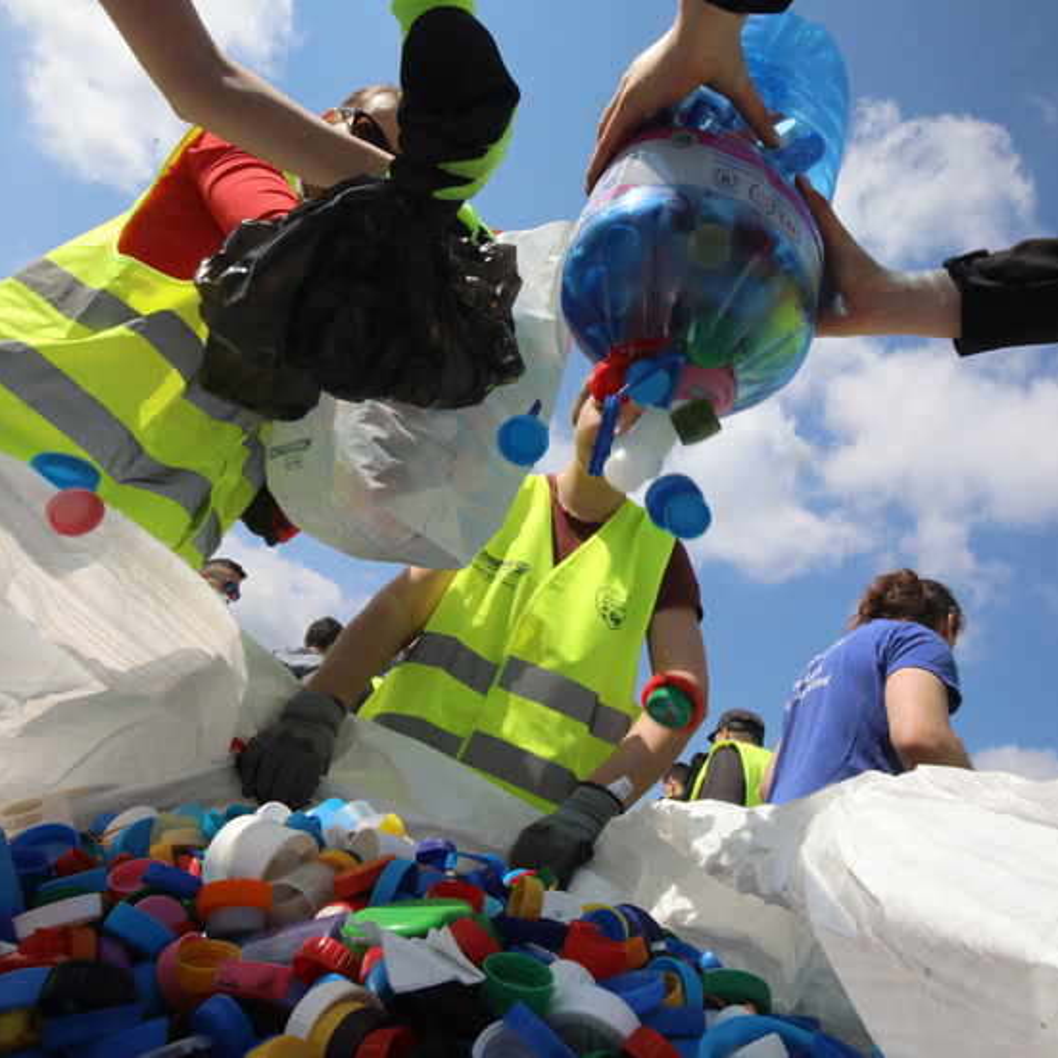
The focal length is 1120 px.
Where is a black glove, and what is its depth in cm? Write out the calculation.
Pixel: (292, 751)
Edge pixels: (254, 799), (333, 697)
Span in pixels = sqrt((333 - 254)**2 + (799 - 697)**2) = 129 px
Physical span ~ 16.9 cm
Depth = focal length * physical span / span in pixels = 1120 * 16.9 / 129 = 146.7 cm
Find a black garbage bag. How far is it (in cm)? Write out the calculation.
Pixel: (358, 304)
Edge pixels: (204, 312), (515, 296)
Span in pixels = sqrt((515 - 204)**2 + (312 - 296)**2) = 311 px
Physical span ~ 27.8 cm
Depth = focal length * physical span / span in pixels = 1120 * 27.8 / 311 = 100.1 cm
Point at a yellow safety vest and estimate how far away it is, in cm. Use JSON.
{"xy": [104, 383], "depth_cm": 143.5}
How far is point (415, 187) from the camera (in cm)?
94.5
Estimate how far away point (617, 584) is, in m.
1.873
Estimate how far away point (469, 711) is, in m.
1.787
